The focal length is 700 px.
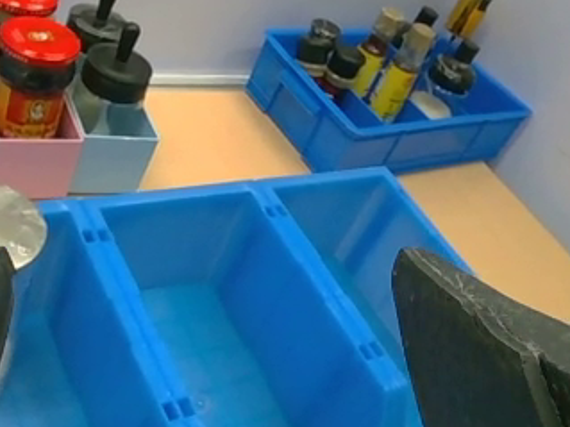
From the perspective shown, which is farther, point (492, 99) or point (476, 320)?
point (492, 99)

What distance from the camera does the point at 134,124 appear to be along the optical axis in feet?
2.090

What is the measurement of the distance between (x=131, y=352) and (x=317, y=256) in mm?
173

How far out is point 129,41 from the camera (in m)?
0.594

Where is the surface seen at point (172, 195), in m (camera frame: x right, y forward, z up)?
(-0.084, 0.517, 0.014)

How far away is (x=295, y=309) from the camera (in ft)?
1.720

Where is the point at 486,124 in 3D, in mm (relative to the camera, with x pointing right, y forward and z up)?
(254, 902, 114)

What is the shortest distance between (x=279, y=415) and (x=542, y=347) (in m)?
0.477

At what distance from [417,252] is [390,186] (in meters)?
0.503

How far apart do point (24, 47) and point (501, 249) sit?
58.0 centimetres

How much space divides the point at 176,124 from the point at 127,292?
0.367m

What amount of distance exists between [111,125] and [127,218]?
16.2cm

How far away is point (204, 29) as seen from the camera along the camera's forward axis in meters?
0.808

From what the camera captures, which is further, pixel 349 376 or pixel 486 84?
pixel 486 84

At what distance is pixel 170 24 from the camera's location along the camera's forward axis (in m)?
0.778

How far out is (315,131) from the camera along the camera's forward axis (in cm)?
79.0

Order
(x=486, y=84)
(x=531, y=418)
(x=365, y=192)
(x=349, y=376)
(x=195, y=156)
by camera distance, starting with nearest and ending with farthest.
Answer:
(x=531, y=418) < (x=349, y=376) < (x=365, y=192) < (x=195, y=156) < (x=486, y=84)

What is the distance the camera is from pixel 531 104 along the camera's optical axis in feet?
3.116

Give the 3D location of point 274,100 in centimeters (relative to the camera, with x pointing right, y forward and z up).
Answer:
(-1.4, 83.6, 13.5)

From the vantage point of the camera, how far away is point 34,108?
0.560 m

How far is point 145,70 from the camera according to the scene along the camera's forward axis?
2.028ft

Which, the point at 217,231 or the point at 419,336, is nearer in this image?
the point at 419,336

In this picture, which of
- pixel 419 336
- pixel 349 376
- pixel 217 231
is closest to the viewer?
pixel 419 336
